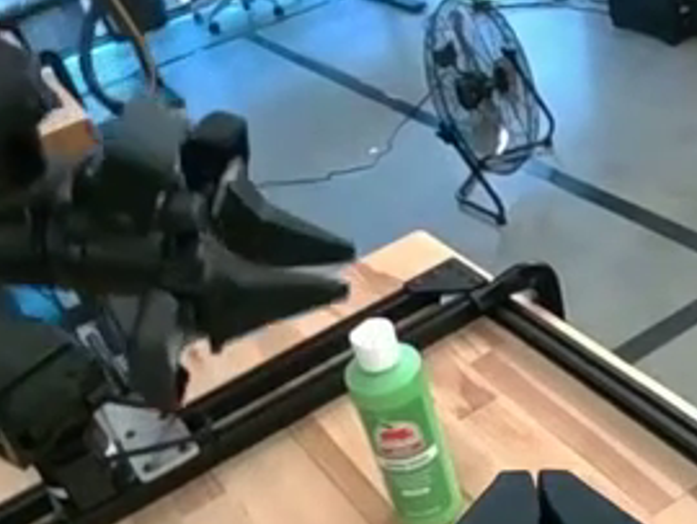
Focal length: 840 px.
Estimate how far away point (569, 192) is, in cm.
270.1
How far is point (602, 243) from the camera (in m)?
2.433
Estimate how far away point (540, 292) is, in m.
0.776
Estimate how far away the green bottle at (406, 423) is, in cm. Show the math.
Actual size ≈ 4.5 cm
Edges: (369, 438), (434, 413)
Apparent size = sqrt((434 - 369)^2 + (438 - 413)^2) = 70 px
Depth = focal length * actual size / apparent size = 840 * 4.5 / 70 = 54.0 cm
